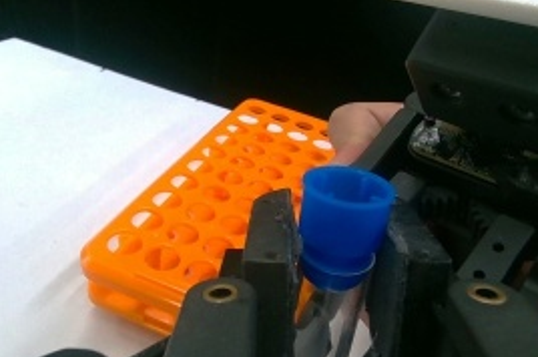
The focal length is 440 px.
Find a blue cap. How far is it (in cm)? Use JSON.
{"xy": [332, 255], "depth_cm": 8.7}
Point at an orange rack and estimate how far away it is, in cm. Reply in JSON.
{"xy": [155, 251], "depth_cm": 23.1}
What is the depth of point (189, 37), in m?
1.092
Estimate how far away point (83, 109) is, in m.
0.423
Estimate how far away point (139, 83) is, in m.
0.490
